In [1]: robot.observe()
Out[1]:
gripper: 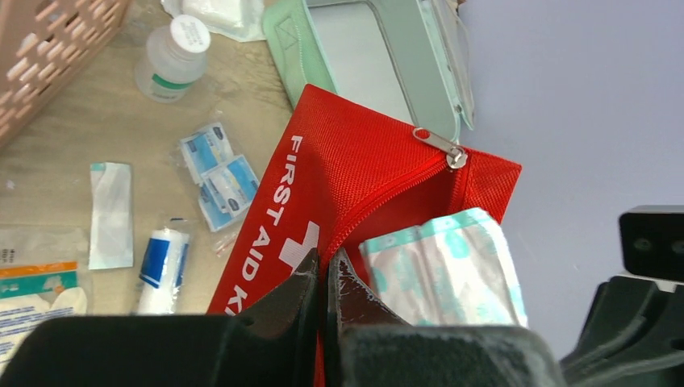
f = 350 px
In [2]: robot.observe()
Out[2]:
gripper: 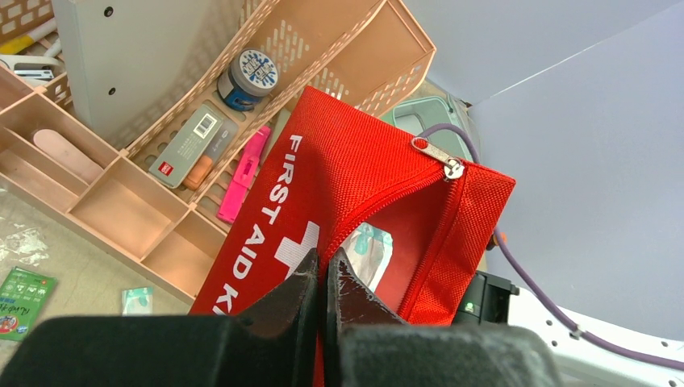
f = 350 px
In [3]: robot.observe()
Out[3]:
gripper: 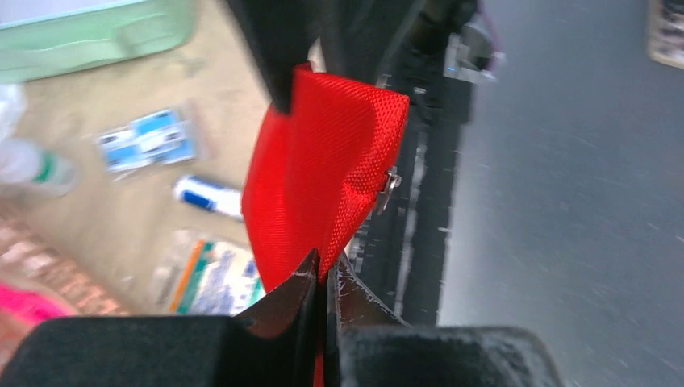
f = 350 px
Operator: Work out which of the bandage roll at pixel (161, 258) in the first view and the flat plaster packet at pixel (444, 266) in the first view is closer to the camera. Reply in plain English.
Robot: The flat plaster packet.
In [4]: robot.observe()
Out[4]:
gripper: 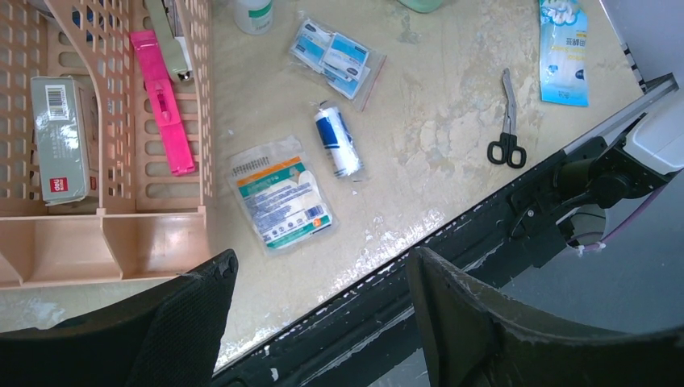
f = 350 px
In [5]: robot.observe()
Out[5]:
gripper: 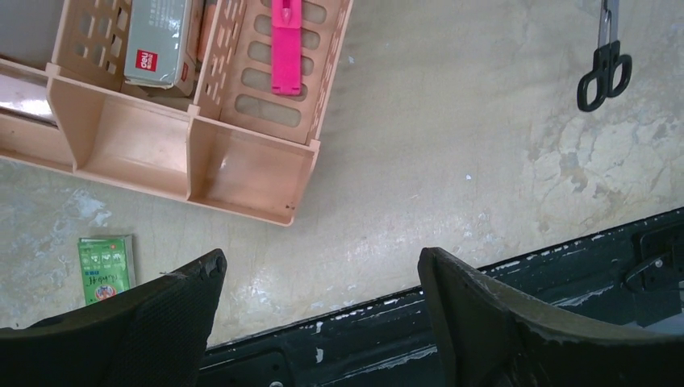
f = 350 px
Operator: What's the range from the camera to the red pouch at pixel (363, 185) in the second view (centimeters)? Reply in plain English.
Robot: That's 14.0 centimeters.
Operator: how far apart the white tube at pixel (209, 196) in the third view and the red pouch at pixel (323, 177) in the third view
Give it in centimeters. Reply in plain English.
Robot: ~28.7 centimeters
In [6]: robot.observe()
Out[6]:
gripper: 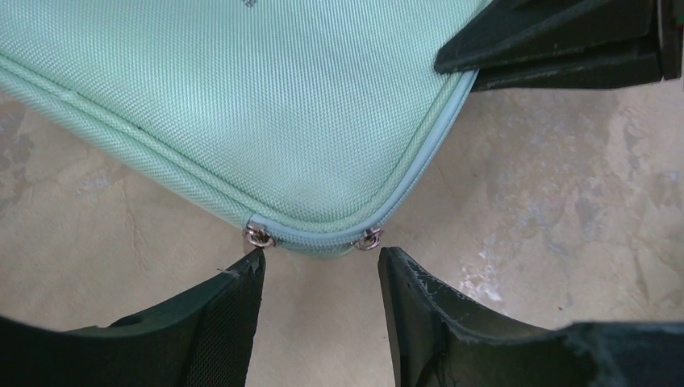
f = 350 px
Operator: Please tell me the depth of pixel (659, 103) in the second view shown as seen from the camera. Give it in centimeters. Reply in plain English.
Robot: Around 73.5 centimeters.
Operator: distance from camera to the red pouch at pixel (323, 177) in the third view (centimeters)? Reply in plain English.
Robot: 12.9 centimeters.
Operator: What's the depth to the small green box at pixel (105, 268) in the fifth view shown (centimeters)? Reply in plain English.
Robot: About 27.8 centimeters.
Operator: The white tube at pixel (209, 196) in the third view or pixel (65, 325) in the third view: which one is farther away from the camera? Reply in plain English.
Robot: The white tube at pixel (209, 196) in the third view.
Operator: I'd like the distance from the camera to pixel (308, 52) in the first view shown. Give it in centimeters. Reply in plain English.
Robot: Depth: 36.2 centimeters.
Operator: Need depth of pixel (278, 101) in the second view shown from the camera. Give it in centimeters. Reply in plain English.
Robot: 42.7 centimeters.
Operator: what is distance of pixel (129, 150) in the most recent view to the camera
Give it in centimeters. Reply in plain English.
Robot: 14.7 centimeters from the camera.
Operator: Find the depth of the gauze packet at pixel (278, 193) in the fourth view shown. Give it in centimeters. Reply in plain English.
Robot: It's about 40.5 centimeters away.
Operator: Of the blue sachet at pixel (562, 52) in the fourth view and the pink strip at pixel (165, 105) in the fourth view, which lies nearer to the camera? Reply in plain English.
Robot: The pink strip sits closer.
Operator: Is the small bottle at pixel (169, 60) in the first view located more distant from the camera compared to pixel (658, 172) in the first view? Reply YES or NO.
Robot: NO
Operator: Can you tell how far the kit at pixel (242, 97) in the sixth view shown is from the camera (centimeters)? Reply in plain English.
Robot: It's about 15.1 centimeters away.
